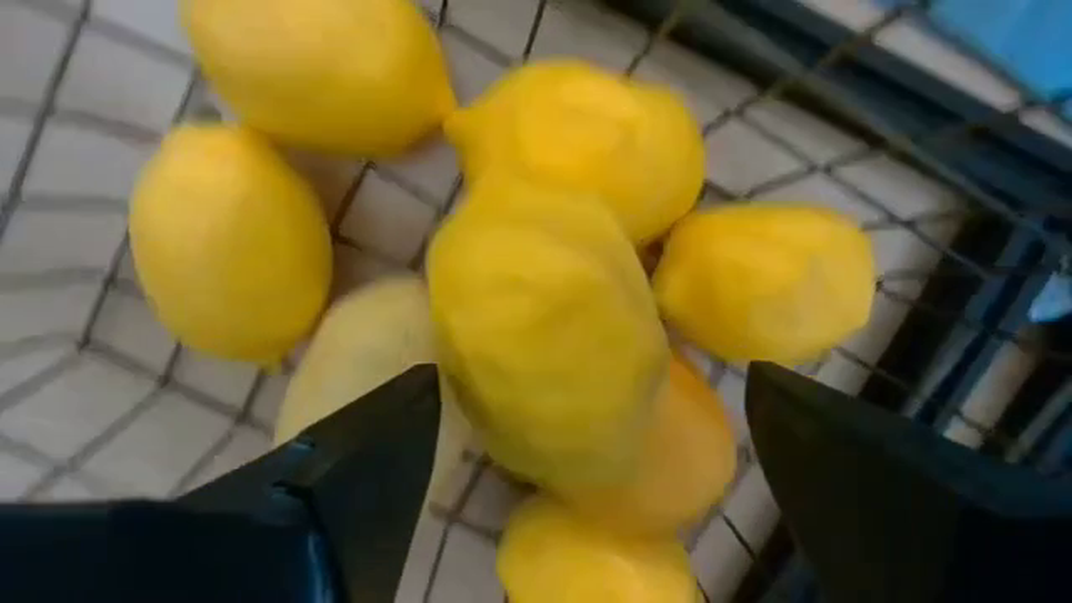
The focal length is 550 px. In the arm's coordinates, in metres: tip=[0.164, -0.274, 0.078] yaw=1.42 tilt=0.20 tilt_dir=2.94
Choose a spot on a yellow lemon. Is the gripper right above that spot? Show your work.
Yellow lemon: pixel (325, 67)
Spot straight below the gripper: (585, 385)
Gap right in the image ≈ -0.060 m
Gap up in the image ≈ 0.070 m
Image right, in the arm's axes = (cos(yaw), sin(yaw)) = (cos(1.42), sin(1.42)) = (0.150, 0.989)
Image up, in the arm's axes = (-sin(yaw), cos(yaw)) = (-0.989, 0.150)
Move = gap right × image right + gap up × image up = -0.060 × (0.150, 0.989) + 0.070 × (-0.989, 0.150) = (-0.078, -0.049) m
Goal = tip + move = (0.164, -0.274) + (-0.078, -0.049) = (0.086, -0.323) m
Length of the move = √((-0.078)² + (-0.049)²) = 0.092 m
Lined up (within 0.02 m)? 0.092 ≥ 0.02, so no
